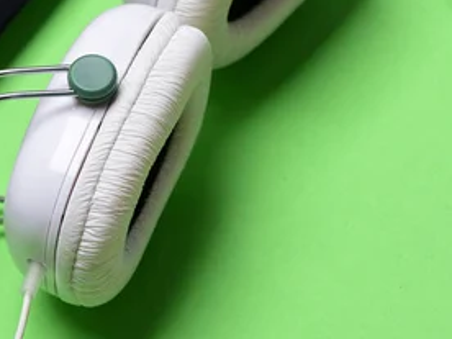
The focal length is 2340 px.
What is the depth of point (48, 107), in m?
0.652
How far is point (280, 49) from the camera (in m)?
0.725
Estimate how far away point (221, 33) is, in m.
0.684
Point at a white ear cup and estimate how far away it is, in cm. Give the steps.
Pixel: (107, 156)
Edge pixels: (48, 290), (172, 15)
Size in pixels = sqrt((172 - 48)**2 + (290 - 15)**2) = 302 px
True size ~ 8.2 cm
Depth = focal length * true size / size in pixels = 2340 * 8.2 / 302 = 63.5 cm
